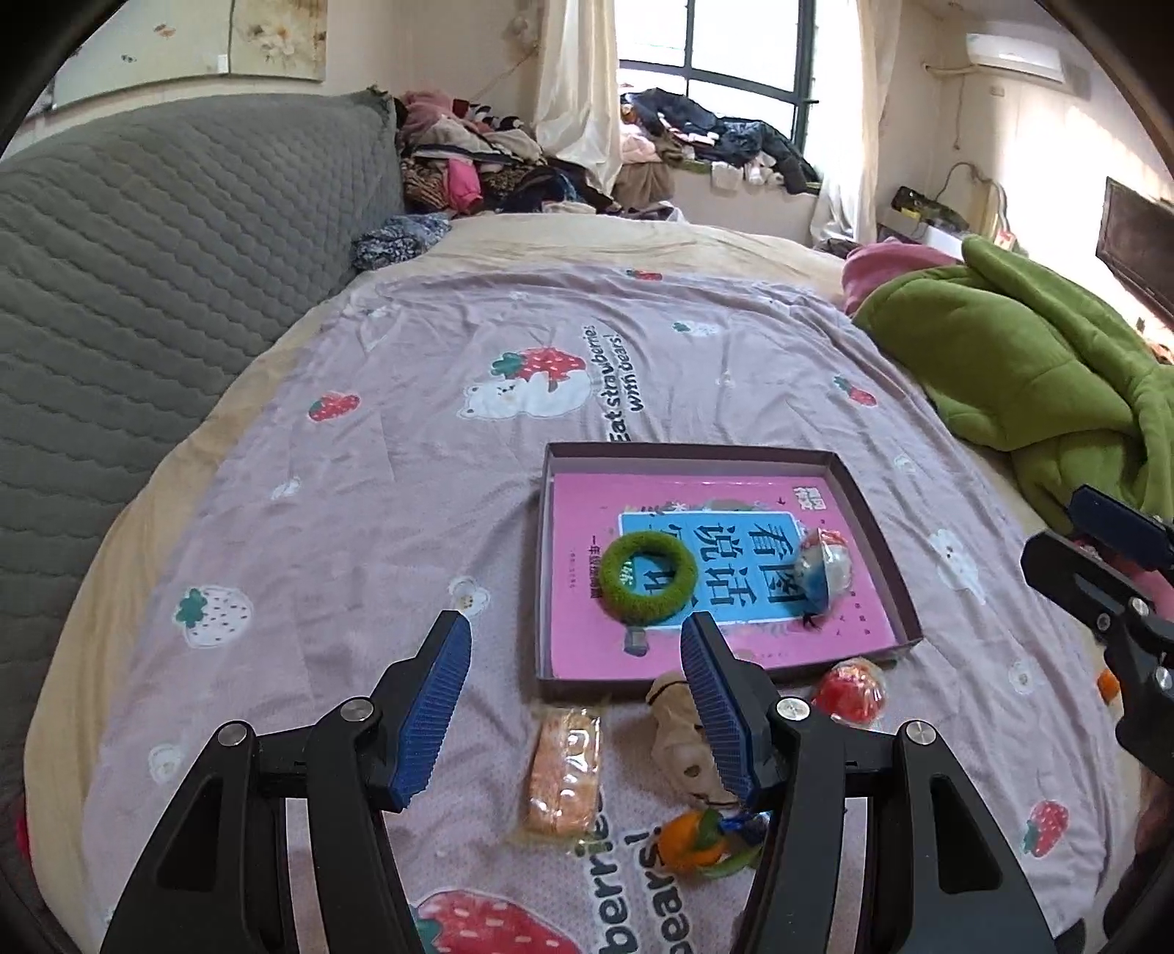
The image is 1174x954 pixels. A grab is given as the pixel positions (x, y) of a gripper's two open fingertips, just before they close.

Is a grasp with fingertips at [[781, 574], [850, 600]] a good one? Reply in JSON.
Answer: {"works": true}

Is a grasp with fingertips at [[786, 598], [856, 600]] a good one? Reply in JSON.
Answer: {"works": true}

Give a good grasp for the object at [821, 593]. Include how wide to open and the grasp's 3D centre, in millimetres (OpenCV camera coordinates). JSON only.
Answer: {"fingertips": [[785, 544], [854, 600]], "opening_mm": 76, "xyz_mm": [195, 56, 329]}

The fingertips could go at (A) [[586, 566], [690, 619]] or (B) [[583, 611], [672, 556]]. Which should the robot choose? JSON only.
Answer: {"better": "A", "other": "finger_hits_object"}

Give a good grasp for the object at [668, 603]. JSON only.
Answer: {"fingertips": [[591, 560], [703, 591]]}

